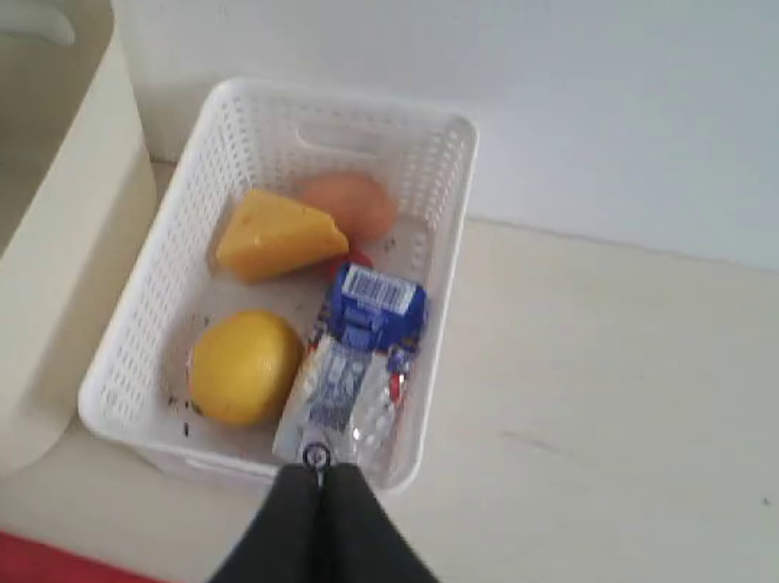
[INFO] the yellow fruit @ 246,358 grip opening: 5.2 cm
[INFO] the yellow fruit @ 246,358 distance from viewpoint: 34.7 cm
